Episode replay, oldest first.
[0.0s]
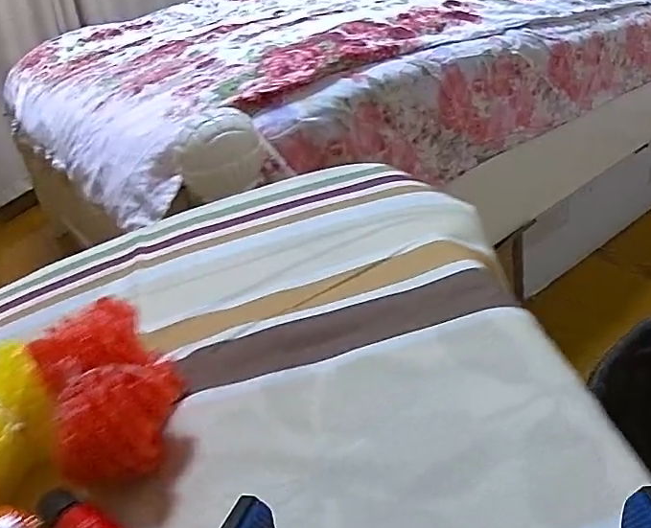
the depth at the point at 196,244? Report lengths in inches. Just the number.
14.4
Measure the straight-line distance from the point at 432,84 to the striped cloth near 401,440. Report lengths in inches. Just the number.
26.7
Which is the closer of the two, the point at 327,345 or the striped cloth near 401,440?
striped cloth near 401,440
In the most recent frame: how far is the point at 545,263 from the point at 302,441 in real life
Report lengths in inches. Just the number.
44.0
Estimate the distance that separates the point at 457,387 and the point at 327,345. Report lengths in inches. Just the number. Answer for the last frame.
2.5
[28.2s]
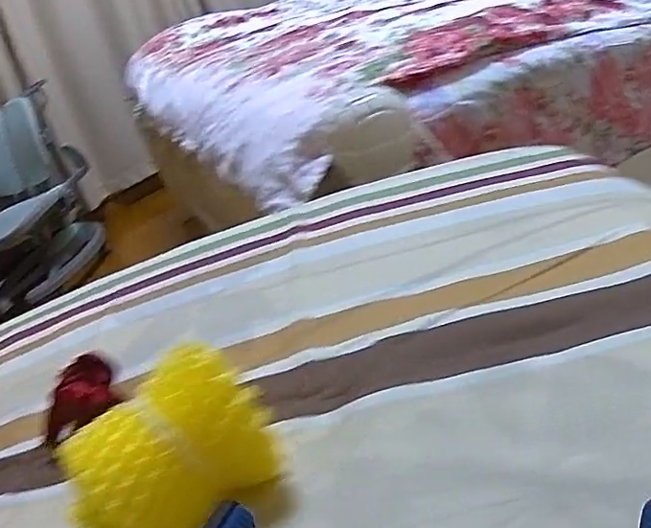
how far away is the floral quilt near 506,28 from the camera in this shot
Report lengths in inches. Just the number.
28.0
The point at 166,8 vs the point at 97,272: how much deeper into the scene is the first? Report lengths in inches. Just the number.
14.0
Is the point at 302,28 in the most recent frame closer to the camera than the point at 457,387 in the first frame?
No.
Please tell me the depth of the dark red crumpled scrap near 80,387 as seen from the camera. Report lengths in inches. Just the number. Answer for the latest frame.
9.7
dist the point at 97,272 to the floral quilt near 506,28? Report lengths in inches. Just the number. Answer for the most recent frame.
75.4
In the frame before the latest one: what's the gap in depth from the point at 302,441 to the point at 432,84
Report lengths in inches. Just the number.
22.8
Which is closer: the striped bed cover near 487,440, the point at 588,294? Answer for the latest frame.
striped bed cover near 487,440
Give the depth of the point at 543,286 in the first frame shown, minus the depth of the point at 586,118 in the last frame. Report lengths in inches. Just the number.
20.4
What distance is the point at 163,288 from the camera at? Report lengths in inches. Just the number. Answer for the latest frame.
14.0
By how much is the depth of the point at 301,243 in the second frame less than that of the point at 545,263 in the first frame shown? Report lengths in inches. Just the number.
34.4
